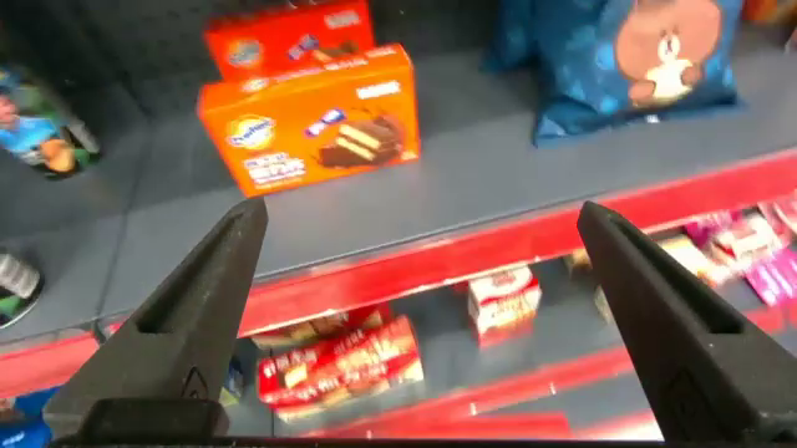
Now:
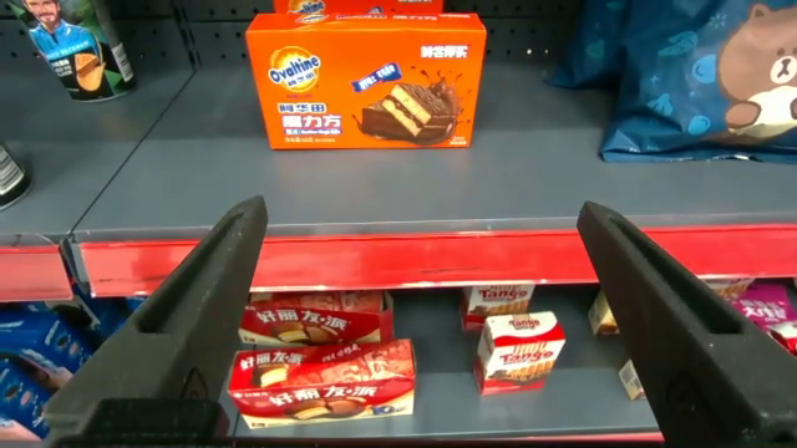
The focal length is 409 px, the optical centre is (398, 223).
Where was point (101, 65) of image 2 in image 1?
[69, 146]
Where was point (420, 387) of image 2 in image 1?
[425, 353]
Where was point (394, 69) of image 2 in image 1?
[337, 112]
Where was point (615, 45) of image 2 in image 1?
[530, 34]
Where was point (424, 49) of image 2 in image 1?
[359, 91]
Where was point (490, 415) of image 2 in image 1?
[490, 362]
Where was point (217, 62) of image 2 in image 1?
[171, 112]
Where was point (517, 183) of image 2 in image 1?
[466, 186]
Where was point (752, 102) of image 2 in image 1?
[648, 80]
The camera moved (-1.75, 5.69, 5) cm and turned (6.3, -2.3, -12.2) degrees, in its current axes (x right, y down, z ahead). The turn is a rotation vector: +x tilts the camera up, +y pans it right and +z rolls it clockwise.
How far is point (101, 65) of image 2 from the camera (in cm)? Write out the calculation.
Match in image 1: (69, 146)
Lens distortion: small
Corrected for the turn = (69, 146) rotated by (-6.3, 2.3, 12.2) degrees = (120, 131)
Disparity in y = 131 - 65 = 66 px
Pixels from centre = 131 - 223 = -92 px
Depth = (focal length · move down - pixels from centre · move ahead) / disparity = (409 · 5.69 - (-92) · 5) / 66 = (2327.21 - (-460)) / 66 = 2787.21 / 66 = 42.2 cm
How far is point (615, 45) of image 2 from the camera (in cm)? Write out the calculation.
Match in image 1: (530, 34)
Lens distortion: small
Corrected for the turn = (530, 34) rotated by (-6.3, 2.3, 12.2) degrees = (574, 116)
Disparity in y = 116 - 45 = 71 px
Pixels from centre = 116 - 223 = -107 px
Depth = (focal length · move down - pixels from centre · move ahead) / disparity = (409 · 5.69 - (-107) · 5) / 71 = (2327.21 - (-535)) / 71 = 2862.21 / 71 = 40.3 cm
